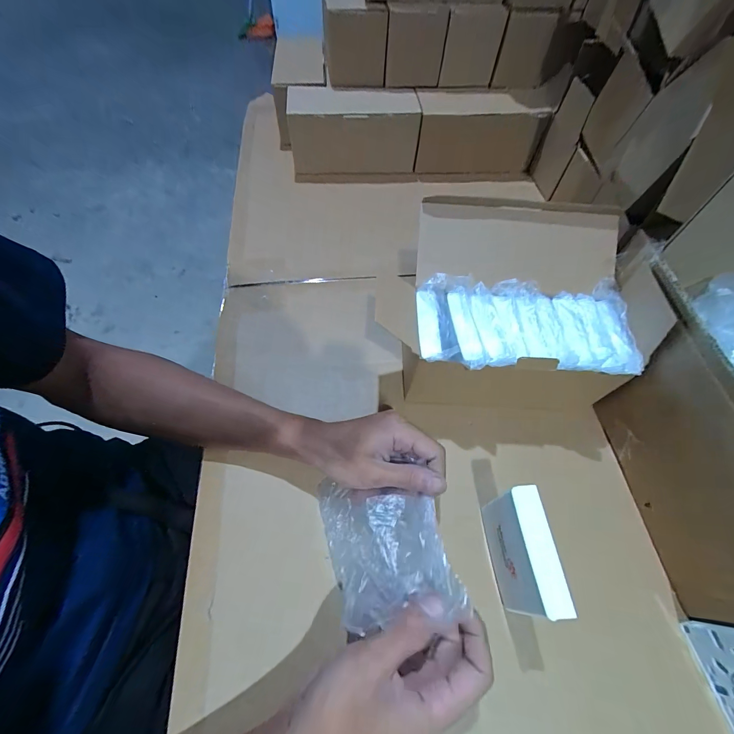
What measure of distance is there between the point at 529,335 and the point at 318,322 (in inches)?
10.13

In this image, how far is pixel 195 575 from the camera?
298 millimetres

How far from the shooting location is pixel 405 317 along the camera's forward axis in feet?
1.46

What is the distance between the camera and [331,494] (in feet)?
1.05

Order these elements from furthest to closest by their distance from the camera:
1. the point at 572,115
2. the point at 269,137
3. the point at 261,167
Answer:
the point at 261,167 → the point at 269,137 → the point at 572,115

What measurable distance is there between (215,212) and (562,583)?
2.17 metres

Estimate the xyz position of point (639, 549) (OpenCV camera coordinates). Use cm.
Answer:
(26.6, 17.8, 33.1)

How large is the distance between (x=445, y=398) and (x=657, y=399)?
0.20m

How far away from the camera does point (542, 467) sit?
0.37 metres

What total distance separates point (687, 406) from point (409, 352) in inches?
10.28

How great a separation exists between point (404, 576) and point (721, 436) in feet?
0.88

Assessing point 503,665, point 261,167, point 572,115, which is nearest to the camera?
point 503,665

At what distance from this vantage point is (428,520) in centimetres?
27.8

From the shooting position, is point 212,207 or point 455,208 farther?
point 212,207

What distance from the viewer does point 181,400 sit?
33.0 cm

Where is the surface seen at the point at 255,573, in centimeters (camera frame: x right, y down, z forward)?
(-10.1, 18.7, 30.8)

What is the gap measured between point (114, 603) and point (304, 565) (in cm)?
18.0

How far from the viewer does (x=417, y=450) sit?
0.976 ft

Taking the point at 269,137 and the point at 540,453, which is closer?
the point at 540,453

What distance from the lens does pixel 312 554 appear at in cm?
32.0

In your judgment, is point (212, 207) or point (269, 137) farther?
point (212, 207)

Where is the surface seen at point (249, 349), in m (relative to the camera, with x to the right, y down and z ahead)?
(-0.149, -0.022, 0.430)

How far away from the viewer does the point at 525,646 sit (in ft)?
0.96
